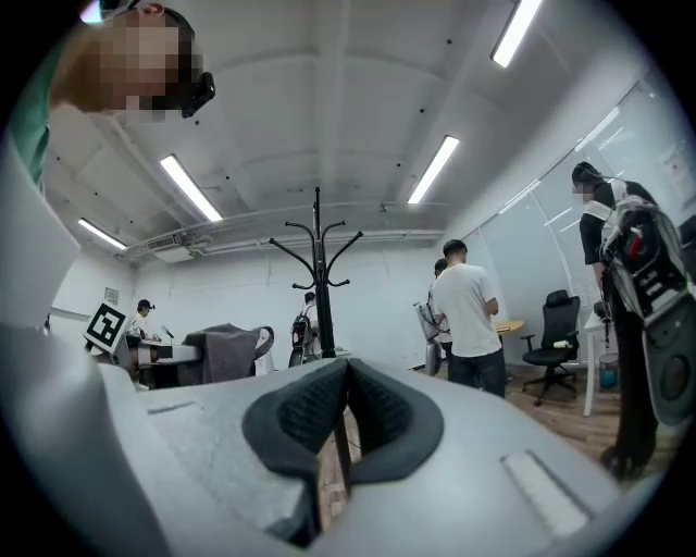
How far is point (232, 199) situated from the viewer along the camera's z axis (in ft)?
9.118

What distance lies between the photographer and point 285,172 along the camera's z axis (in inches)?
103.72

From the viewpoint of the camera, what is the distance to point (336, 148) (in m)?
2.361

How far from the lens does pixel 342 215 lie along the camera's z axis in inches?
135.87

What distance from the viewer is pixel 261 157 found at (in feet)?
7.193

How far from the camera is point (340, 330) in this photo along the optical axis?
3076mm

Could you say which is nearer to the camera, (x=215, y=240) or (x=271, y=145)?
(x=271, y=145)

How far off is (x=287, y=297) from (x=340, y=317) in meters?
1.129

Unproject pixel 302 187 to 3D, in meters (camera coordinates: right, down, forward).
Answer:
(-0.955, -1.870, 3.084)

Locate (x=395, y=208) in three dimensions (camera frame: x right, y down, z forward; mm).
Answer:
(1059, -1592, 3514)

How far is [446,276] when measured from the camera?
115.8cm

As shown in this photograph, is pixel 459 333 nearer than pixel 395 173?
Yes

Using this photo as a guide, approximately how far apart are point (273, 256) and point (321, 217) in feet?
4.370

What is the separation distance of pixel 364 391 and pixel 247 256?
3.918m

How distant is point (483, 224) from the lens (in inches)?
95.47

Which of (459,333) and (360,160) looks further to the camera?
(360,160)

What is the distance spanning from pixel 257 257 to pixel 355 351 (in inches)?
111.72

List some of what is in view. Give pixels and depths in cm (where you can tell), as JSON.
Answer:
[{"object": "cap", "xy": [584, 172]}, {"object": "rack", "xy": [317, 273], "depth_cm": 65.0}]
